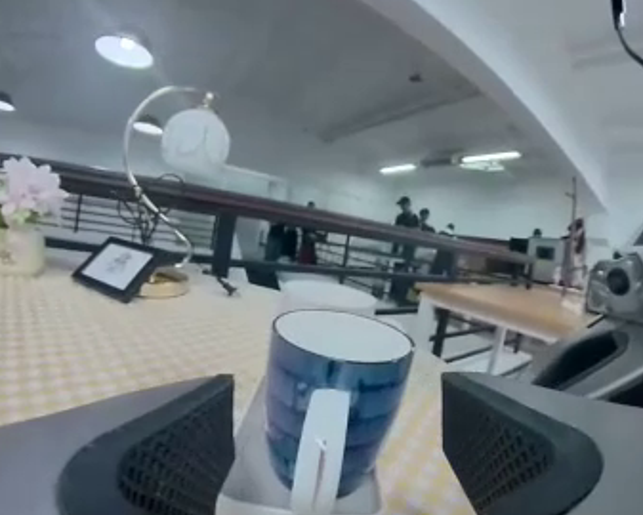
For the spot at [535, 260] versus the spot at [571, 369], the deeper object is the spot at [535, 260].
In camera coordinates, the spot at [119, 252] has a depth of 0.455 m.
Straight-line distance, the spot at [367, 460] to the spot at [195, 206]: 0.881 m.
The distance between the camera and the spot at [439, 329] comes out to 1.527 m.
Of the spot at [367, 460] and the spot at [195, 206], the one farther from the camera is the spot at [195, 206].
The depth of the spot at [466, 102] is 3.226 m.
